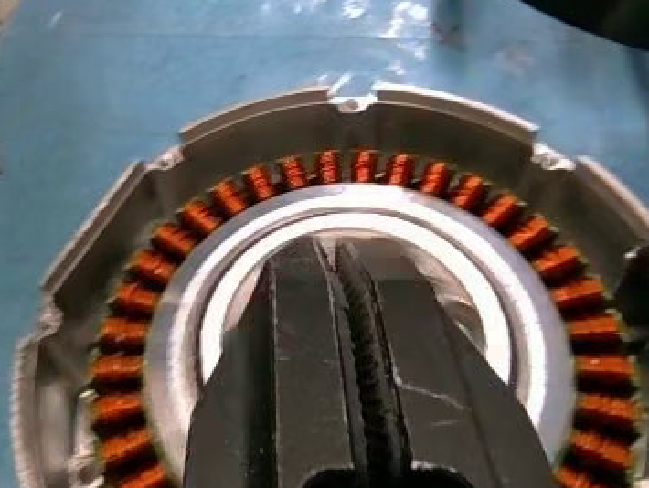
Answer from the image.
The estimated depth of the spot at column 412, row 434 from the camera is 0.064 m.
The spot at column 83, row 26 is at a depth of 0.189 m.
Along the camera's viewing axis, the spot at column 584, row 81 is 0.178 m out.
